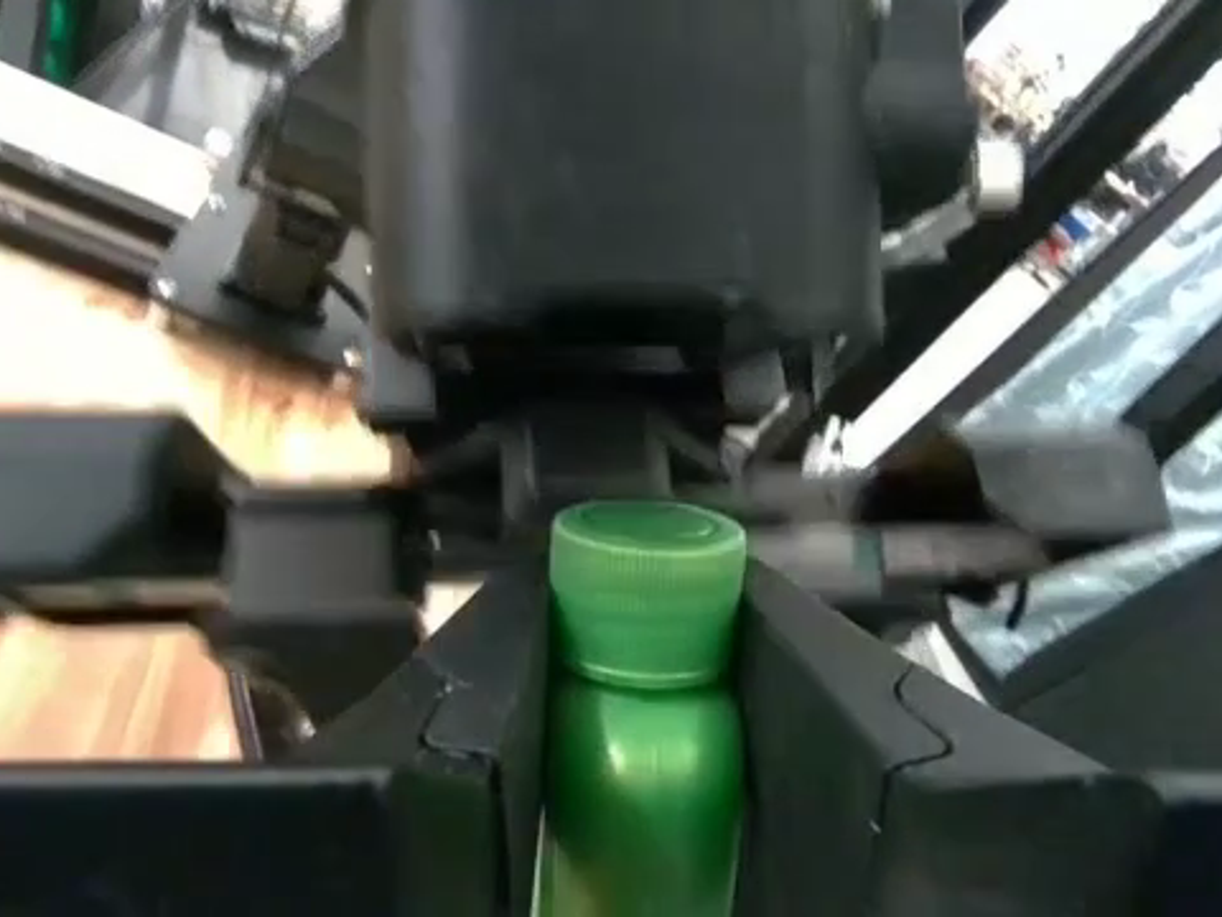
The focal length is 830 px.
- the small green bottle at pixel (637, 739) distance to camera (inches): 3.3
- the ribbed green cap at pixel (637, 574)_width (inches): 0.8
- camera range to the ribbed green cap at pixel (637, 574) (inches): 3.3
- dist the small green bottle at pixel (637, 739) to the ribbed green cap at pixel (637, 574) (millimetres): 17
